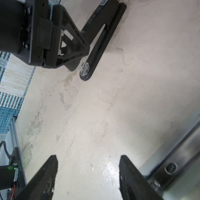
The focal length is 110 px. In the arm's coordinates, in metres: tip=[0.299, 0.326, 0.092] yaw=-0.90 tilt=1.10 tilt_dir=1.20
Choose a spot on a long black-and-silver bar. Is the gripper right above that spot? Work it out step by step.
Long black-and-silver bar: at (189, 138)
Spot straight below the gripper: (128, 158)
Offset right in the image ≈ 0.068 m
Offset up in the image ≈ 0.018 m
Image right, in the arm's axes = (cos(yaw), sin(yaw)) = (cos(-0.90), sin(-0.90)) = (0.622, -0.783)
Image up, in the arm's axes = (-sin(yaw), cos(yaw)) = (0.783, 0.622)
Move = offset right × image right + offset up × image up = 0.068 × (0.622, -0.783) + 0.018 × (0.783, 0.622) = (0.056, -0.042) m
Goal = tip + move = (0.299, 0.326) + (0.056, -0.042) = (0.355, 0.284) m
Distance to move = √(0.056² + (-0.042)²) = 0.070 m
Lined up (within 0.02 m)? 0.070 ≥ 0.02, so no
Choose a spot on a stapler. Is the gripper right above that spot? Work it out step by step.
Stapler: at (101, 39)
Spot straight below the gripper: (128, 158)
Offset right in the image ≈ -0.018 m
Offset up in the image ≈ 0.199 m
Image right, in the arm's axes = (cos(yaw), sin(yaw)) = (cos(-0.90), sin(-0.90)) = (0.622, -0.783)
Image up, in the arm's axes = (-sin(yaw), cos(yaw)) = (0.783, 0.622)
Move = offset right × image right + offset up × image up = -0.018 × (0.622, -0.783) + 0.199 × (0.783, 0.622) = (0.145, 0.138) m
Goal = tip + move = (0.299, 0.326) + (0.145, 0.138) = (0.444, 0.464) m
Distance to move = √(0.145² + 0.138²) = 0.200 m
Lined up (within 0.02 m)? 0.200 ≥ 0.02, so no
